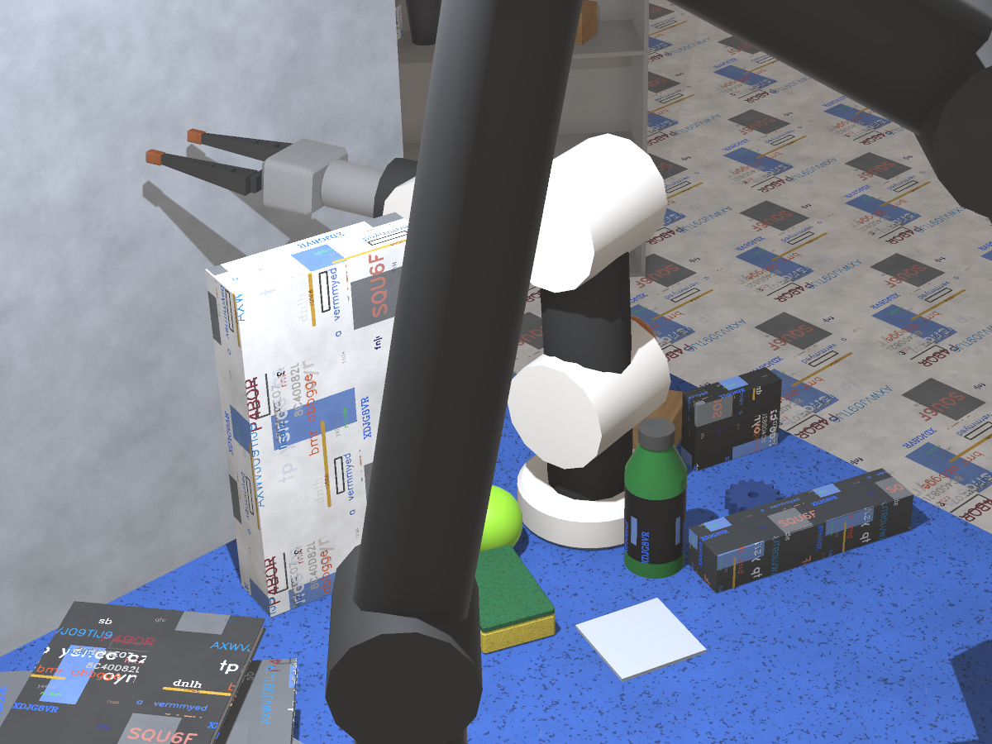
- What's the camera's distance to the gear seen at [749, 495] (centimetres)? Round it. Spell it out.
- One hundred seventy-five centimetres.
- Let me know the depth of the tile seen at [640, 639]. Answer in centimetres. Round it. Spell it out.
- One hundred fifty-nine centimetres.
- What's farther from the viewpoint: the sponge seen at [510, 601] or the spot at pixel [980, 362]?
- The spot at pixel [980, 362].
